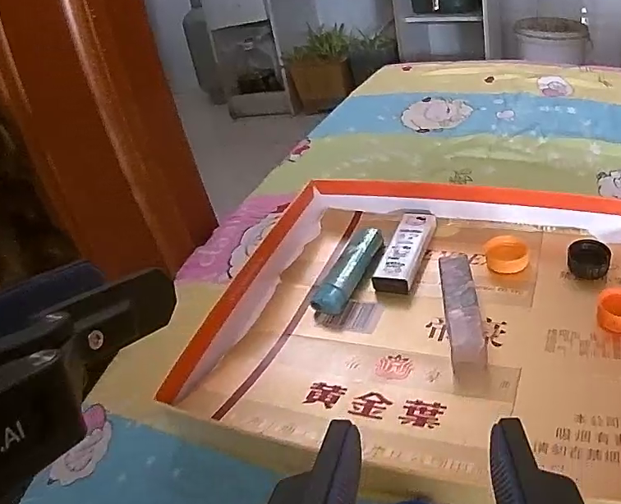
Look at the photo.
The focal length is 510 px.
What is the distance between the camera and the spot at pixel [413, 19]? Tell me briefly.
The distance from the camera to the spot at pixel [413, 19] is 175.2 centimetres.
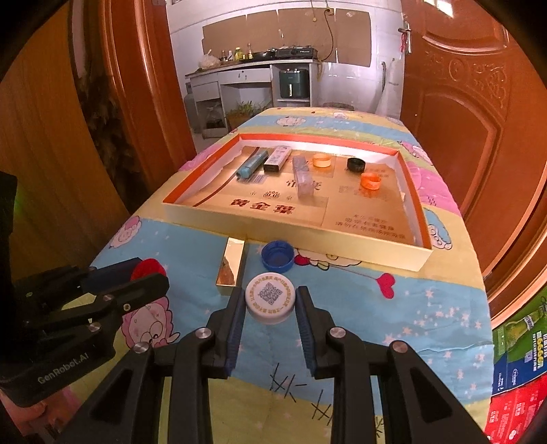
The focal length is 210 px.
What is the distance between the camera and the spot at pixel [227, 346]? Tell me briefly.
The distance from the camera to the spot at pixel [227, 346] is 7.4 centimetres.
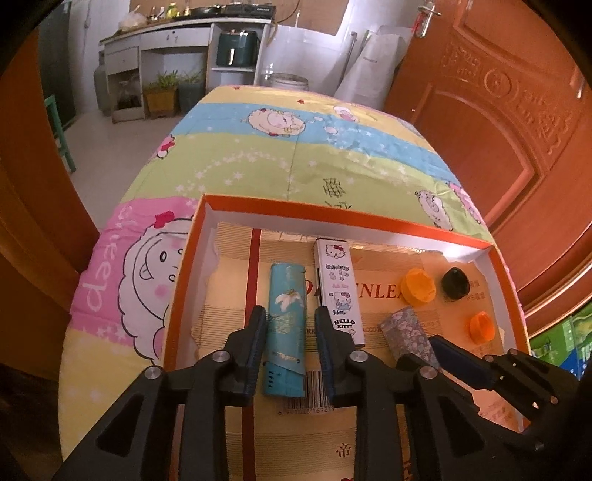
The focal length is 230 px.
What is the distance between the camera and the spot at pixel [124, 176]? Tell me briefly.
The distance from the camera to the spot at pixel [124, 176] is 90.8 centimetres.
